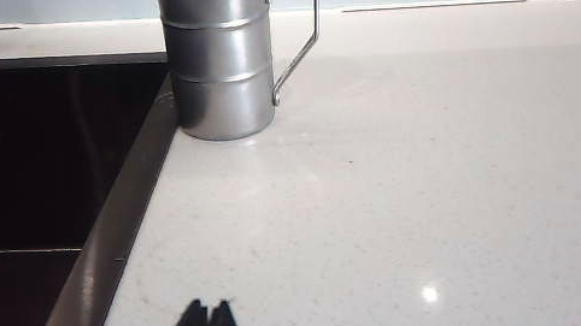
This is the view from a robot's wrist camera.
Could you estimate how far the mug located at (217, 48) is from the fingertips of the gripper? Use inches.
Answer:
9.5 inches
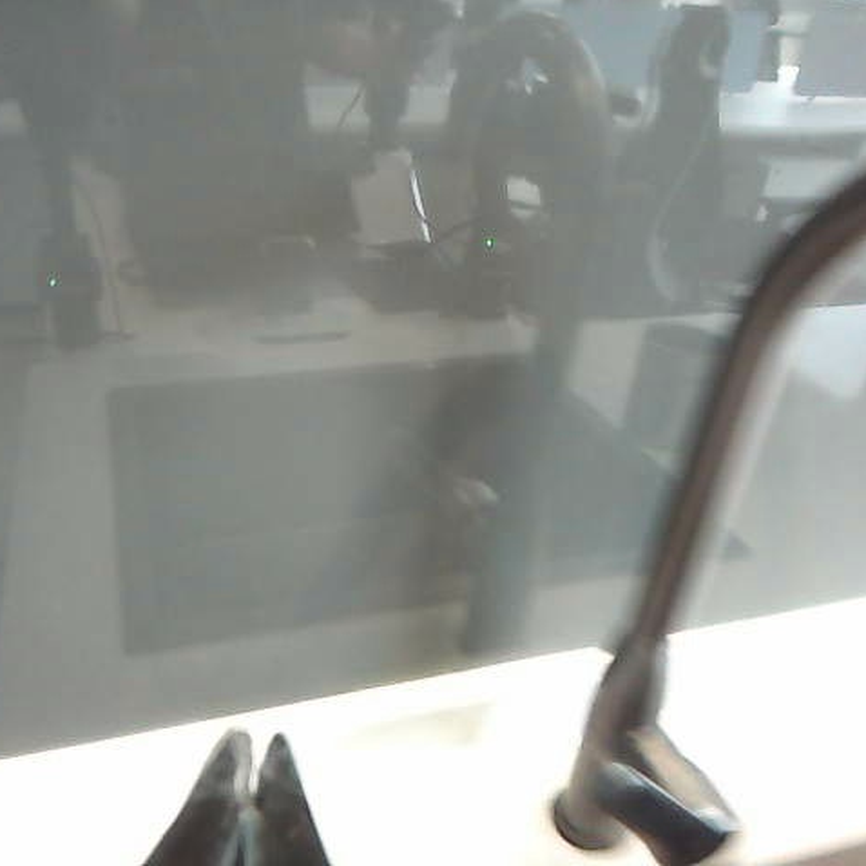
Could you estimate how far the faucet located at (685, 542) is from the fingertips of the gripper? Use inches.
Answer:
11.1 inches
